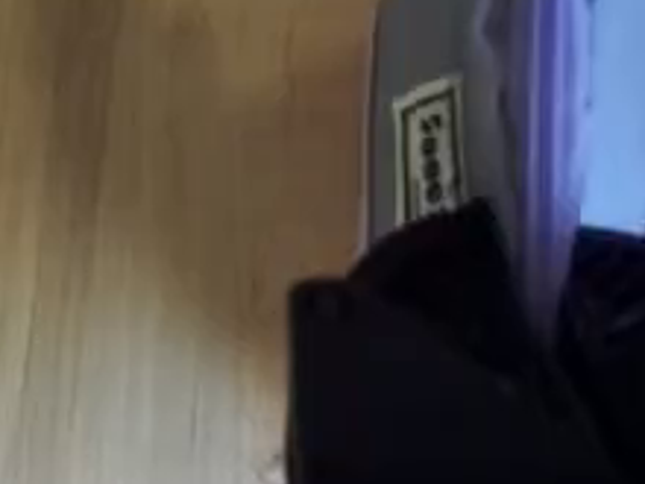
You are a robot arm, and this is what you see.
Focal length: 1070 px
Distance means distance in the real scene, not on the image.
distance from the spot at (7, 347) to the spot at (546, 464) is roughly 19.4 centimetres
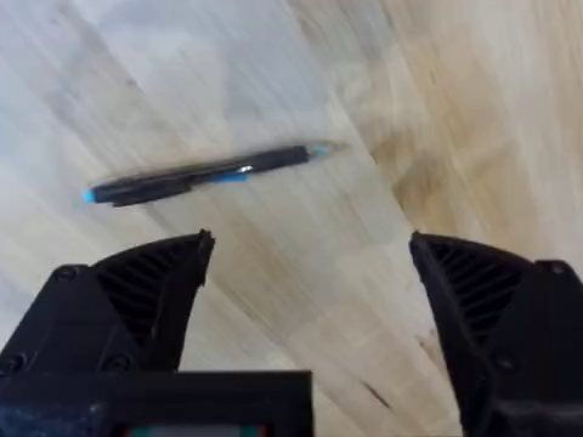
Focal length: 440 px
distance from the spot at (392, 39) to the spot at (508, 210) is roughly 16.4 centimetres
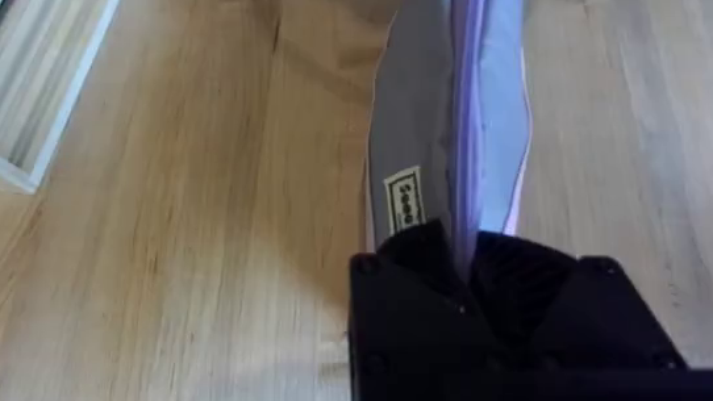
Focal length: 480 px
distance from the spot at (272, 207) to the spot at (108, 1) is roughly 21.0 centimetres
